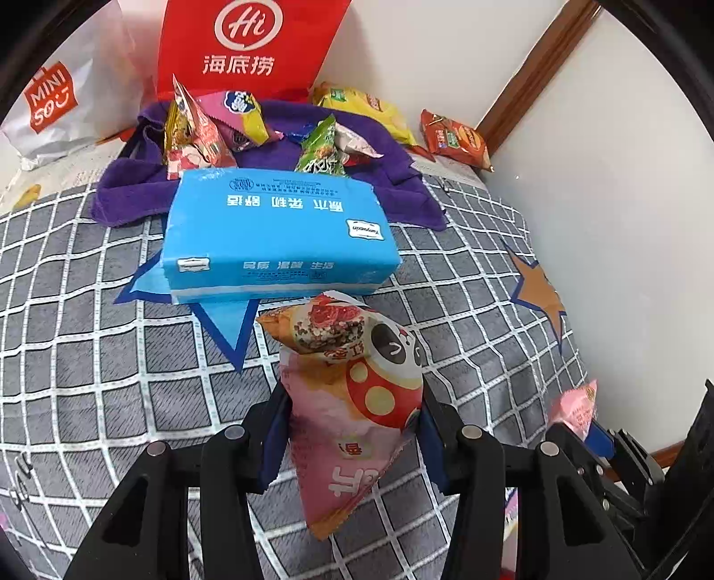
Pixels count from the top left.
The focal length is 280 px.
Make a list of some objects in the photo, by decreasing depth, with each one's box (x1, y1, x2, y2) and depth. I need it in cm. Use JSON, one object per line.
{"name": "red snack bag", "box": [421, 109, 494, 172], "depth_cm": 44.3}
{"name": "yellow snack bag", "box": [312, 83, 417, 146], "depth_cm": 32.5}
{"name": "green snack bag", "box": [295, 115, 347, 177], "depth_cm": 24.1}
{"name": "red snack bag", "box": [173, 77, 237, 167], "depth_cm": 19.0}
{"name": "purple towel", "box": [91, 101, 446, 231], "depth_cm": 15.0}
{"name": "blue tissue pack", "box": [161, 169, 400, 303], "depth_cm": 14.2}

